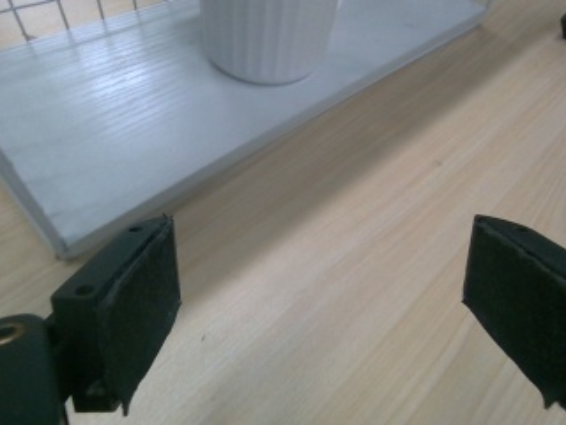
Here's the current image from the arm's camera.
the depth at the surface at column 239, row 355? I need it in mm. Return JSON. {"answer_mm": 161}
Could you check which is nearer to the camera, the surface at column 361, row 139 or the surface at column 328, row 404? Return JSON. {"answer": "surface at column 328, row 404"}
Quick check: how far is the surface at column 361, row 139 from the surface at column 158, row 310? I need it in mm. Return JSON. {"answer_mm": 192}
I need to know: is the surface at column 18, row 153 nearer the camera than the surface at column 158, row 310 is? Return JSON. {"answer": false}
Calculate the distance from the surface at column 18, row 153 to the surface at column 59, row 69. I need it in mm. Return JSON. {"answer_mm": 68}
